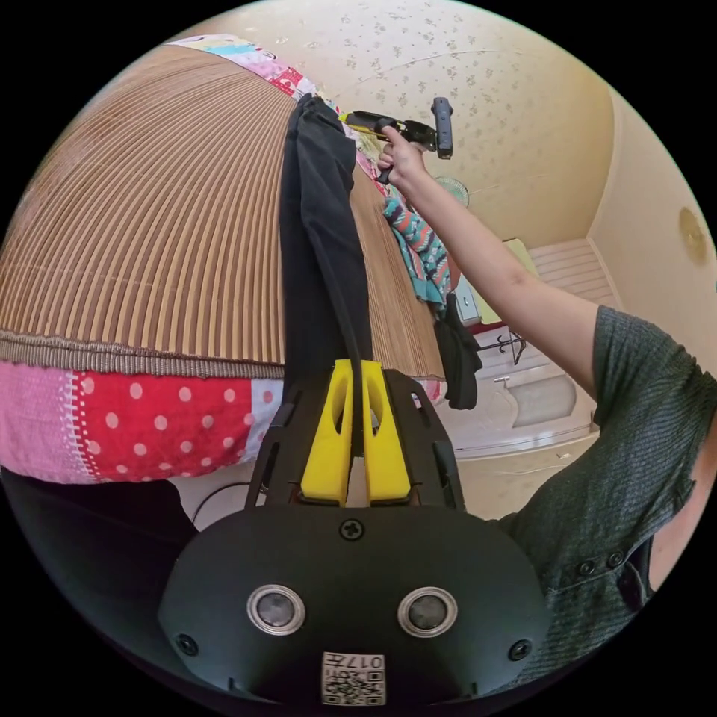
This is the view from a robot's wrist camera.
how far past the surface at column 222, row 415 is the surface at column 244, row 307, depth-wise
No need to be exact. Reply in plain English. The surface at column 244, row 307 sits deeper in the scene than the surface at column 222, row 415, by 0.02 metres.
Depth check: is the surface at column 531, row 420 in front of the surface at column 198, row 447 from the camera's point of view? no
Could you estimate how far the surface at column 175, row 355 is from the camera? No need to be exact. Reply in plain English. Seen from the camera, the surface at column 175, row 355 lies at a depth of 0.09 metres.
How far into the scene is the surface at column 383, row 293, counting from the camera? No need to be exact. Reply in plain English. The distance from the camera to the surface at column 383, row 293 is 0.43 metres.
Any idea how far the surface at column 244, row 307 is from the surface at column 383, row 293? No need to be exact. Reply in plain English. The real-world distance between the surface at column 244, row 307 and the surface at column 383, row 293 is approximately 0.34 metres.
Distance of the surface at column 302, row 408 from the lens? No need to be exact. Reply in plain English. The distance between the lens and the surface at column 302, row 408 is 0.09 metres.
